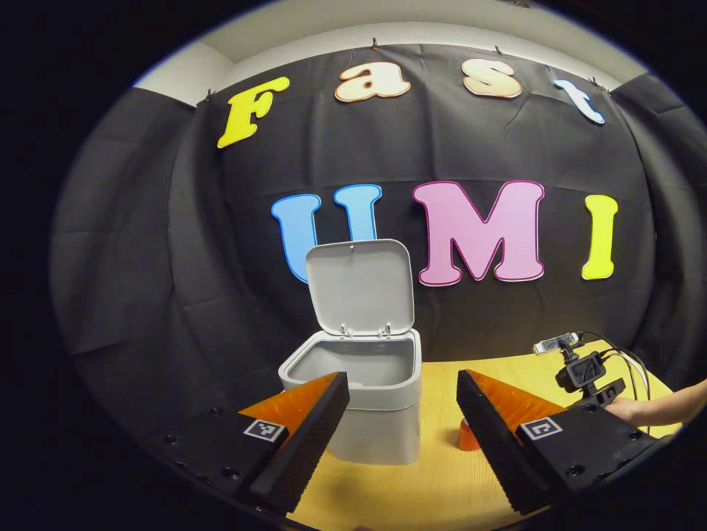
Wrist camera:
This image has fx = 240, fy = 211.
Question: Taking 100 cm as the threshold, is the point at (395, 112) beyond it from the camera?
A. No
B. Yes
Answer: A.

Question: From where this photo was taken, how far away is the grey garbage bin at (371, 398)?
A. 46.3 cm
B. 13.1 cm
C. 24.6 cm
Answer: C.

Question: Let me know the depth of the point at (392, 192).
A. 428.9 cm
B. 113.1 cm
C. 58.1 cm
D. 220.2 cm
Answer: C.

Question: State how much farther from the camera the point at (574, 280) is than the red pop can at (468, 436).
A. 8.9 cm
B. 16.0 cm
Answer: B.

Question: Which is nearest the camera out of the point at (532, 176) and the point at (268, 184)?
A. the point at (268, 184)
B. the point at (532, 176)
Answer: B.

